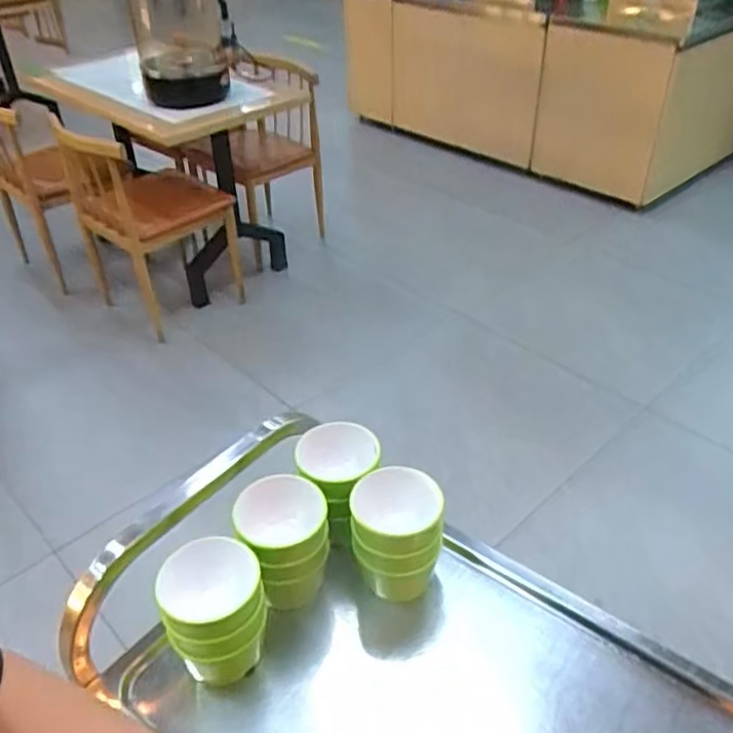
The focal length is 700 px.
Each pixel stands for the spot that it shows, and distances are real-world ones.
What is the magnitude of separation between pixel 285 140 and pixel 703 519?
2.011 m

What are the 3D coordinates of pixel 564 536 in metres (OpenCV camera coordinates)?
(0.536, 0.461, 1.892)

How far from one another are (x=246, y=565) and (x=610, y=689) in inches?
17.07

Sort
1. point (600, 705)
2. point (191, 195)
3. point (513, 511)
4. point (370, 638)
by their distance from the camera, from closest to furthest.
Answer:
point (600, 705) → point (370, 638) → point (513, 511) → point (191, 195)

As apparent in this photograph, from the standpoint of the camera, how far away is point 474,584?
892mm

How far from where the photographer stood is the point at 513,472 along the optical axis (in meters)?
2.087

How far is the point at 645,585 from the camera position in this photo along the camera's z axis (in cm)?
174.5

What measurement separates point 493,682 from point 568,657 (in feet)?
0.317

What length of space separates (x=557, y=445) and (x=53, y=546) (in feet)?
4.915

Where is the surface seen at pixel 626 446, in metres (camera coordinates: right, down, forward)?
(0.780, 0.238, 2.092)

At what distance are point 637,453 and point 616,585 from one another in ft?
1.540

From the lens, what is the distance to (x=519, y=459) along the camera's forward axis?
2130 mm

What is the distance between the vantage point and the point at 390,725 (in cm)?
77.9

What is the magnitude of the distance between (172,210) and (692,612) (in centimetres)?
204.8

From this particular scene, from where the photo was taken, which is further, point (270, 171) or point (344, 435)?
point (270, 171)

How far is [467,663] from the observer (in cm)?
81.6

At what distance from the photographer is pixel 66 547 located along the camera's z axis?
1943mm

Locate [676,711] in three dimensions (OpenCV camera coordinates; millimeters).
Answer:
(341, 381, 769)

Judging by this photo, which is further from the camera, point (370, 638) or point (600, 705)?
point (370, 638)

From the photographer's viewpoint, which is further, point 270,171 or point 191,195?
point 270,171

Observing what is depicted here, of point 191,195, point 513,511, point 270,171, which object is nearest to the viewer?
point 513,511

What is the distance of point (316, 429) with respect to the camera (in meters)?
0.940

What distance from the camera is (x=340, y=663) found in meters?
0.839
